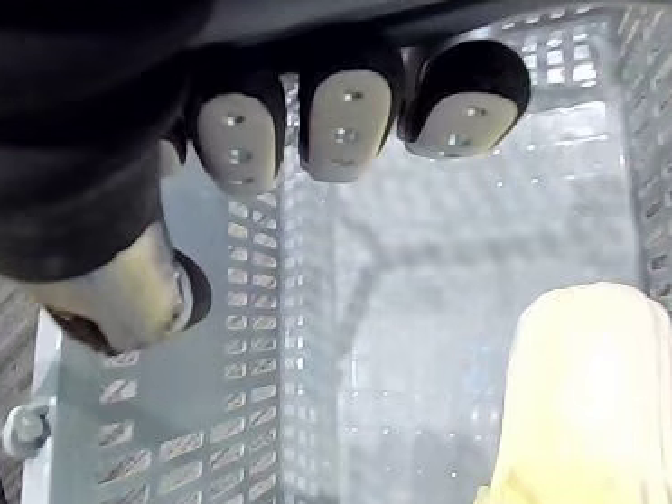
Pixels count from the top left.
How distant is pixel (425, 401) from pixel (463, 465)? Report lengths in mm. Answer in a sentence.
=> The real-world distance between pixel (463, 465) and pixel (425, 401) is approximately 36 mm.
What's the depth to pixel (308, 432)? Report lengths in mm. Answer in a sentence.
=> Pixel (308, 432) appears at a camera distance of 347 mm.
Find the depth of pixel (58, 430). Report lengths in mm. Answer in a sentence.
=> The photo places pixel (58, 430) at a depth of 179 mm.
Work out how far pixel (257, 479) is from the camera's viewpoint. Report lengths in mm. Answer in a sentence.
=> Along the camera's viewing axis, pixel (257, 479) is 324 mm out.
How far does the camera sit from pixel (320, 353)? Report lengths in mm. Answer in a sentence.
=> Pixel (320, 353) appears at a camera distance of 351 mm.
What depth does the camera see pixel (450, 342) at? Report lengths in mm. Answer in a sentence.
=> The distance between the lens and pixel (450, 342) is 331 mm.
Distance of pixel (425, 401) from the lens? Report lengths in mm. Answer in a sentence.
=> The depth of pixel (425, 401) is 332 mm.
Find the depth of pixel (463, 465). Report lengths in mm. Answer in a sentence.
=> Looking through the camera, pixel (463, 465) is about 324 mm away.
